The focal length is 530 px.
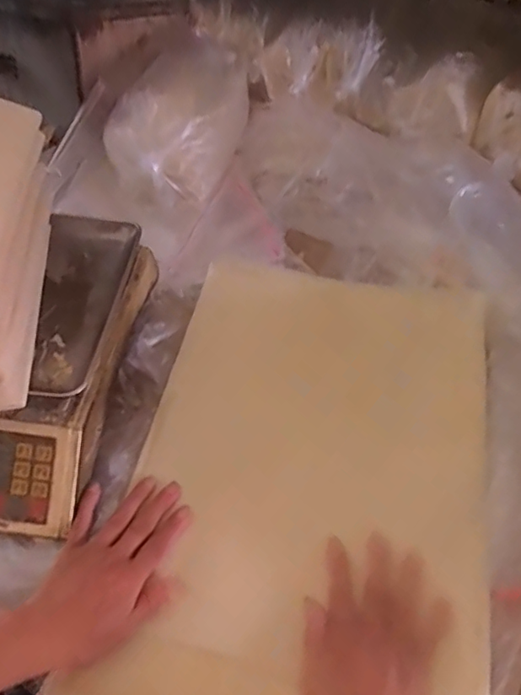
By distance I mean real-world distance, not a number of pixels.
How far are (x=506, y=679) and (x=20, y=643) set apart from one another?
37.2cm

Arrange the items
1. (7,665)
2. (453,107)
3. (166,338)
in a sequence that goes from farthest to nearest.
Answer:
(453,107) > (166,338) > (7,665)

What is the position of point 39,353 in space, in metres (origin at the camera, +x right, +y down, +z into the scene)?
(-0.199, 0.006, 0.482)

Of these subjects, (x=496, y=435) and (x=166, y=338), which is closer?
(x=496, y=435)

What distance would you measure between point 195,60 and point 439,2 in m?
0.437

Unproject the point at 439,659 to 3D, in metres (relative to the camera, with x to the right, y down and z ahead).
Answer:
(0.138, 0.240, 0.412)

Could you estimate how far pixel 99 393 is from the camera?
49.8 centimetres

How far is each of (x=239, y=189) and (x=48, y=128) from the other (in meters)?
0.307

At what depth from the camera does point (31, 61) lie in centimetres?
79.4

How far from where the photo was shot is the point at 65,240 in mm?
566

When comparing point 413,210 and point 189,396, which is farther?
point 413,210

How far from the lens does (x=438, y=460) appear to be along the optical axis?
20.46 inches

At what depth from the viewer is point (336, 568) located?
18.32 inches

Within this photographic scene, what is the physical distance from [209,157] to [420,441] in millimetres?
495

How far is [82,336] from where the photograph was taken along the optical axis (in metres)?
0.491

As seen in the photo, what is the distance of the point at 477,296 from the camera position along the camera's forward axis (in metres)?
0.644

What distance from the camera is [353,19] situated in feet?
2.718

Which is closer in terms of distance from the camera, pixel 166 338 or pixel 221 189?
pixel 166 338

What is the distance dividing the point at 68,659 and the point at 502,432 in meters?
0.433

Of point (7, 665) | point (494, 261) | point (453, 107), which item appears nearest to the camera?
point (7, 665)

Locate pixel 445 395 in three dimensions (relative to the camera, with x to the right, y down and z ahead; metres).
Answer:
(0.194, 0.051, 0.562)

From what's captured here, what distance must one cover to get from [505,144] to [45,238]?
0.659 meters

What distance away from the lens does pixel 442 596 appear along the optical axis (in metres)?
0.446
